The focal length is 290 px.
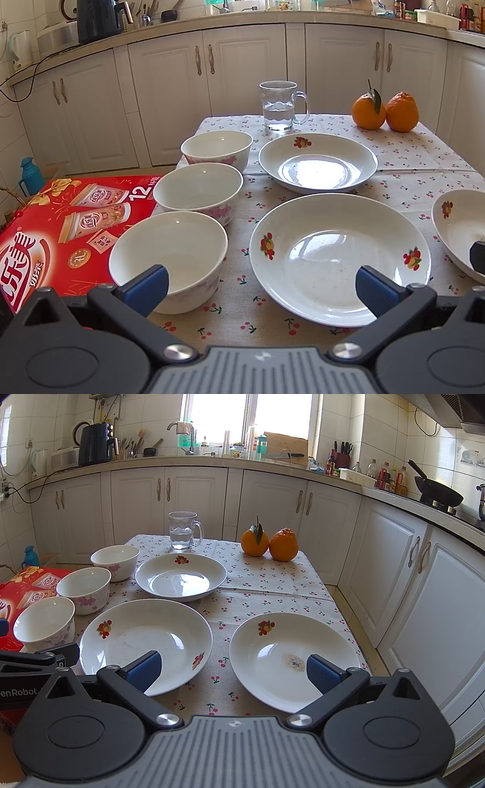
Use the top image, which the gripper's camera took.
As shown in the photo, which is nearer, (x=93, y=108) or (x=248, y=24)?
(x=248, y=24)

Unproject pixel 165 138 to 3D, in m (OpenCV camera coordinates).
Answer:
(-0.404, -0.302, 1.431)

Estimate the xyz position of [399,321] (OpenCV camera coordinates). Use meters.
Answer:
(0.044, 0.035, 0.067)

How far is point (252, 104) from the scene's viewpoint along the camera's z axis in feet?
4.300

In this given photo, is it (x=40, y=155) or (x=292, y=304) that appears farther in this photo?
(x=40, y=155)

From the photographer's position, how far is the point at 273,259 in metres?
0.283

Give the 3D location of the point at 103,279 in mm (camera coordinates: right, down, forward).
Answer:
(-177, 102, 322)

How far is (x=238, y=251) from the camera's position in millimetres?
313

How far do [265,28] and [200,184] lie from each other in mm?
1034

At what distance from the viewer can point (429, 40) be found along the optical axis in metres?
1.018

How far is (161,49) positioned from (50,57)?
662 millimetres

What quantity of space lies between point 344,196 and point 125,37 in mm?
1274

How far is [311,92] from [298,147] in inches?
35.35

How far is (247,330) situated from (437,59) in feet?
4.938

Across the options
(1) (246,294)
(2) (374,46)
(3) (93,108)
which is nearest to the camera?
(1) (246,294)

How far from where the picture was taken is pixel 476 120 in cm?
92.4

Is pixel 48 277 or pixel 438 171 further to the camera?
pixel 438 171

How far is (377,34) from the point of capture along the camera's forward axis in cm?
105.9

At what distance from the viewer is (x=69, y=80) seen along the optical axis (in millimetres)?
1241

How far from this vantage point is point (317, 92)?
1252 mm

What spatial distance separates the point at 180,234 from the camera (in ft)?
0.940

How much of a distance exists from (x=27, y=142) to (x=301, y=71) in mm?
1662

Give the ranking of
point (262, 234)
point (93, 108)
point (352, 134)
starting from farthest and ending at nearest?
1. point (93, 108)
2. point (352, 134)
3. point (262, 234)
